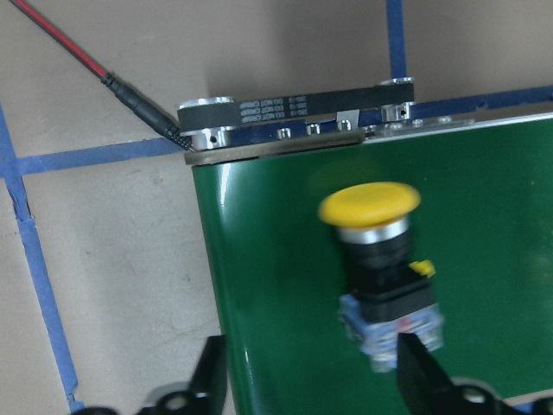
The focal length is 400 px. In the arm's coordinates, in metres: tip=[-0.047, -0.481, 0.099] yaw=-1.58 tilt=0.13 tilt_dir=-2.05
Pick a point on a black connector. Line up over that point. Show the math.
Black connector: pixel (160, 123)
Spot straight below the gripper: (295, 313)
Offset right in the picture: about -0.069 m
Offset up in the picture: about 0.095 m
Picture right, in the arm's axes = (cos(yaw), sin(yaw)) = (cos(-1.58), sin(-1.58)) = (-0.009, -1.000)
Picture up, in the arm's axes = (-sin(yaw), cos(yaw)) = (1.000, -0.009)
Move = offset right * picture right + offset up * picture up = -0.069 * (-0.009, -1.000) + 0.095 * (1.000, -0.009) = (0.096, 0.068) m
Target = tip + move = (-0.047, -0.481) + (0.096, 0.068) = (0.049, -0.413) m
Length of the move = sqrt(0.096^2 + 0.068^2) = 0.118 m
Lined up already (within 0.02 m)? 0.118 >= 0.02, so no
